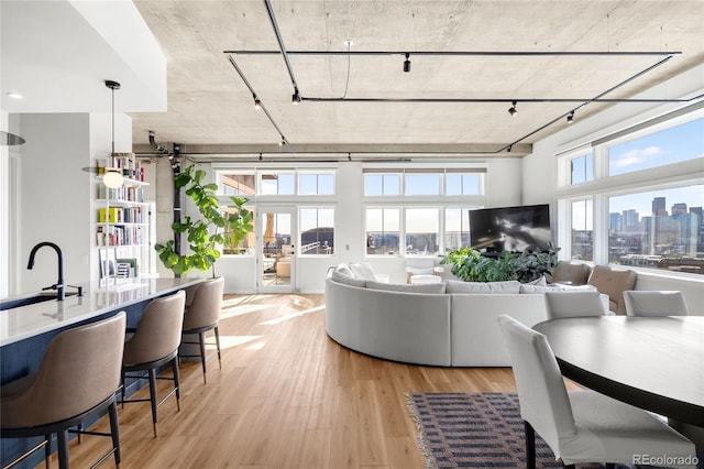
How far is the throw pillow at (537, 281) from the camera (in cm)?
402.7
